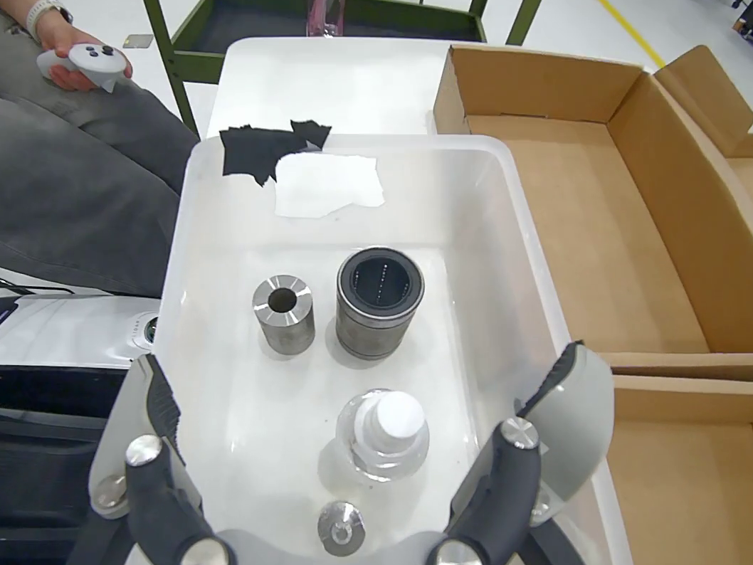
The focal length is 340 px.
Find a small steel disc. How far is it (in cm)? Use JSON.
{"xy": [341, 524], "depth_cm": 16.6}
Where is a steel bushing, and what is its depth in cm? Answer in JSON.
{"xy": [285, 314], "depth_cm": 21.4}
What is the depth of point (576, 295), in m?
0.281
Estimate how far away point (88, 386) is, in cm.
51.5
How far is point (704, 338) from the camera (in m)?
0.265
